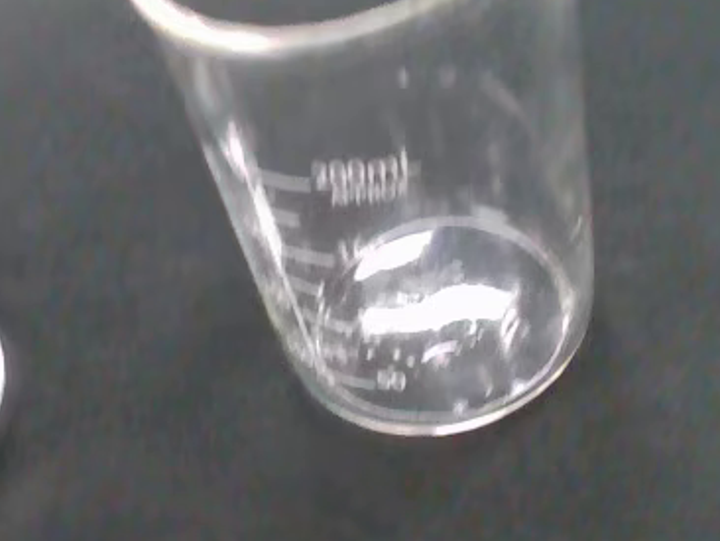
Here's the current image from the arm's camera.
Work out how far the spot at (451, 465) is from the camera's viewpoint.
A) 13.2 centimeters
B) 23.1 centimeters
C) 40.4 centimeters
B
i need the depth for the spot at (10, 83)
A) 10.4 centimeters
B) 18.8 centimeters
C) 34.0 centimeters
C
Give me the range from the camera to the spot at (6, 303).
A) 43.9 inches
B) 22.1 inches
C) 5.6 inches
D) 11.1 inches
D
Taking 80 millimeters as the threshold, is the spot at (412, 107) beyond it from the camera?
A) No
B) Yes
B
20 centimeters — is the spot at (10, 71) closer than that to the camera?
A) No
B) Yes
A
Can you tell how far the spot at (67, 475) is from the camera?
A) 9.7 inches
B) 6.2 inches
A
